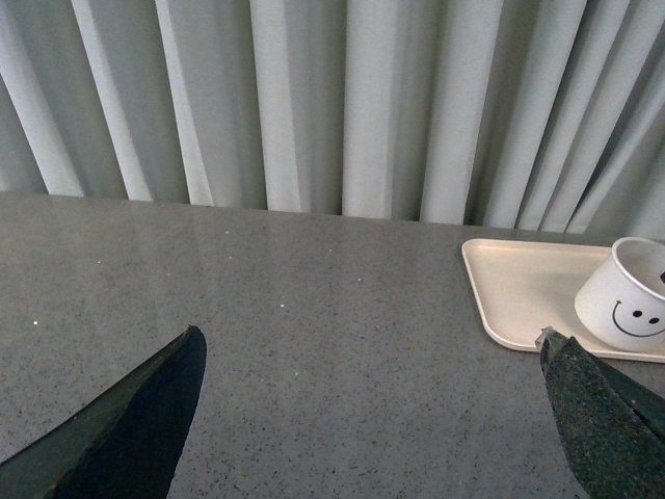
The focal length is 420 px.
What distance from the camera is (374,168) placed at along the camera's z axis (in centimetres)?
64.8

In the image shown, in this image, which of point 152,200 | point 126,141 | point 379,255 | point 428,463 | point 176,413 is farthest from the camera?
point 152,200

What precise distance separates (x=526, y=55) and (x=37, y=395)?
26.61 inches

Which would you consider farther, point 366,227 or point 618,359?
point 366,227

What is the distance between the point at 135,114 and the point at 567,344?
703mm

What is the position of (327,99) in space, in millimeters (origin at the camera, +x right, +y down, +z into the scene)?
(-6, -236, 624)

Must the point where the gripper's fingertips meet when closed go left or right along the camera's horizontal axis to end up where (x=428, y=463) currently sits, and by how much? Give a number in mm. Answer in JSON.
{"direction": "right", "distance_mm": 68}

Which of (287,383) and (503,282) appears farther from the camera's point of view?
(503,282)

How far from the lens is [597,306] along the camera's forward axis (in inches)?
17.26

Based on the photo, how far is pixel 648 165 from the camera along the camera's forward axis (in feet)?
2.037

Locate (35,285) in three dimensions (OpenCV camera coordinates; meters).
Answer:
(-0.375, 0.037, 0.521)

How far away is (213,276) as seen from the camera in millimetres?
544

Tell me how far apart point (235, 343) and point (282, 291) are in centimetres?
10.2

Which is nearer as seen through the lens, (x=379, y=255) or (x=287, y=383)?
(x=287, y=383)

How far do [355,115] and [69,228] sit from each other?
481 mm

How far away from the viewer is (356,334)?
45.1cm

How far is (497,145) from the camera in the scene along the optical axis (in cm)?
62.9

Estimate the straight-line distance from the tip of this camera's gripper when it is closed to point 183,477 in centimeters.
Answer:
28.4

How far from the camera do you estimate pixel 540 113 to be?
1.839 feet

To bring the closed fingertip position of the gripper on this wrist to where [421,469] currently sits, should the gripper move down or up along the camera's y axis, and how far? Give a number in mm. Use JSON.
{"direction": "down", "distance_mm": 145}

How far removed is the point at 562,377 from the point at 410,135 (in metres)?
0.592

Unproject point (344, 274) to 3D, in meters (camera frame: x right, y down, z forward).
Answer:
(0.017, 0.025, 0.551)

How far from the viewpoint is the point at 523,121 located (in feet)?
1.889

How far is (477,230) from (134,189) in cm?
59.1

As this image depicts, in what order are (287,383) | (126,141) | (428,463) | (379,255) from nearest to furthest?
(428,463)
(287,383)
(379,255)
(126,141)

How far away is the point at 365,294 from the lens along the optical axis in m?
0.513

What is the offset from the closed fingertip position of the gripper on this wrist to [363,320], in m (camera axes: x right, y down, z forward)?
(0.027, 0.052, 0.370)
